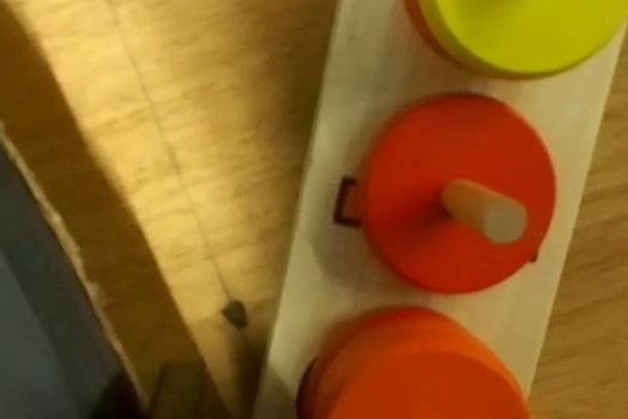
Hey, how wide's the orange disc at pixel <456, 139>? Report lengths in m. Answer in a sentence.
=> The real width of the orange disc at pixel <456, 139> is roughly 0.036 m.
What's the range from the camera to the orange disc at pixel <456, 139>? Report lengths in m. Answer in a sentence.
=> Seen from the camera, the orange disc at pixel <456, 139> lies at a depth of 0.166 m.
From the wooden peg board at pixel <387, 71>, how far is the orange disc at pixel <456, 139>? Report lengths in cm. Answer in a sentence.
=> The distance of the wooden peg board at pixel <387, 71> from the orange disc at pixel <456, 139> is about 1.9 cm.
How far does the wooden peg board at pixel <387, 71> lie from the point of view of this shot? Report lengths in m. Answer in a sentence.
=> The camera is separated from the wooden peg board at pixel <387, 71> by 0.173 m.
